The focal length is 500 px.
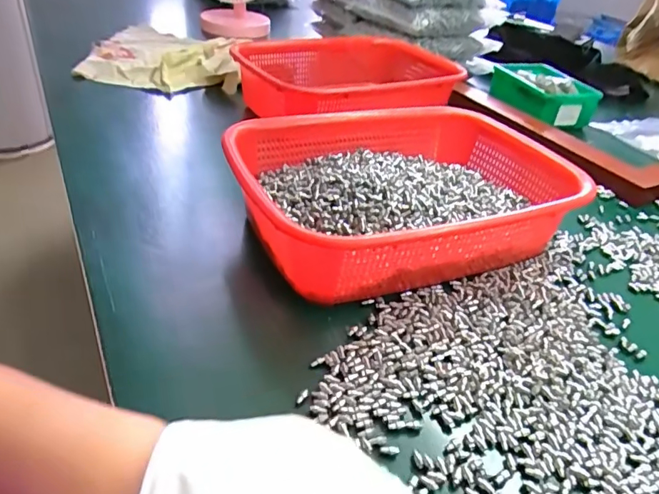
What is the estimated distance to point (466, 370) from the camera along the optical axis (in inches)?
12.70

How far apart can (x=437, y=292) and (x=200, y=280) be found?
2.202 ft

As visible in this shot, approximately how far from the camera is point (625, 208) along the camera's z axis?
0.54 meters

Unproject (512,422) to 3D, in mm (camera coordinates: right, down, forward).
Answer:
(109, 104, 296)

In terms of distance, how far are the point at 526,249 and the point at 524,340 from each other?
0.323 ft

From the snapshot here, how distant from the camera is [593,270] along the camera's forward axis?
43.9 cm

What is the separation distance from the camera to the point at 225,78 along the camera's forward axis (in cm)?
70.2

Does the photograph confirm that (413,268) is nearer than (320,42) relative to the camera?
Yes

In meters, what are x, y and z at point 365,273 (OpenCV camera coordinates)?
(0.025, 0.019, 0.350)

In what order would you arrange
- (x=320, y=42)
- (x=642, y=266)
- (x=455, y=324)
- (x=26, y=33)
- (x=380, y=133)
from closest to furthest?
(x=455, y=324) → (x=642, y=266) → (x=380, y=133) → (x=320, y=42) → (x=26, y=33)

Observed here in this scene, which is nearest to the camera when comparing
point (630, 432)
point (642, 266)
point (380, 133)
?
point (630, 432)

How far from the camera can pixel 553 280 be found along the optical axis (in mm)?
417

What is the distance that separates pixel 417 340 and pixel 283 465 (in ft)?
0.58

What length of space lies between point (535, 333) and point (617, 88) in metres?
0.68

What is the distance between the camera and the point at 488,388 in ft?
1.02

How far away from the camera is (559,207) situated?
383 mm

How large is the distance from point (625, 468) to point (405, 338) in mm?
144

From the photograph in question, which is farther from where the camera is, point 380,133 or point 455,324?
point 380,133

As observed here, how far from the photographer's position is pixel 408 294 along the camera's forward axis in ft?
1.25

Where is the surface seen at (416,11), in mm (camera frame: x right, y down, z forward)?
(136, -368, 780)

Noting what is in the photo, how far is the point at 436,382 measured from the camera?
0.31 m

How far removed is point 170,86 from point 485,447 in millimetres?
617

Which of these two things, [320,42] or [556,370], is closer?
[556,370]
